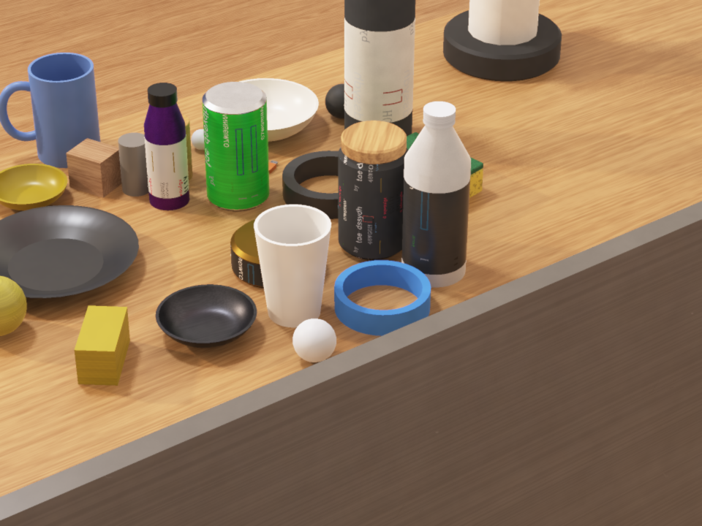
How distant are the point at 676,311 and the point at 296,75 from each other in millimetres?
749

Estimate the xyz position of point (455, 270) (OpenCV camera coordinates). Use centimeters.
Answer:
(10.1, 0.7, 162.2)

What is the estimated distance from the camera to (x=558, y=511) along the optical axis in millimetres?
1415

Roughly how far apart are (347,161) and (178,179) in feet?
0.686

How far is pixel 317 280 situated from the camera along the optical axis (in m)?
1.546

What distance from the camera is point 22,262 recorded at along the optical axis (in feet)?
5.417

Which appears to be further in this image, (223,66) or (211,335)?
(223,66)

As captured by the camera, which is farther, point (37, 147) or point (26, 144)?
point (26, 144)

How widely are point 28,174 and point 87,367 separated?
0.366m

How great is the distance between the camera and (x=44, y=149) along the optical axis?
5.930ft

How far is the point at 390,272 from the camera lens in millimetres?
1618

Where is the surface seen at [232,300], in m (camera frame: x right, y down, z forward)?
(-0.112, 0.036, 1.582)

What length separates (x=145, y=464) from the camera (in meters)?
1.096

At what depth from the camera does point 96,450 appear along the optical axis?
1420 millimetres

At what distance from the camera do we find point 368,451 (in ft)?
4.025

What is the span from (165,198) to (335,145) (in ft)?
0.736

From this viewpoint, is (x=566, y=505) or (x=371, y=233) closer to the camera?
(x=566, y=505)
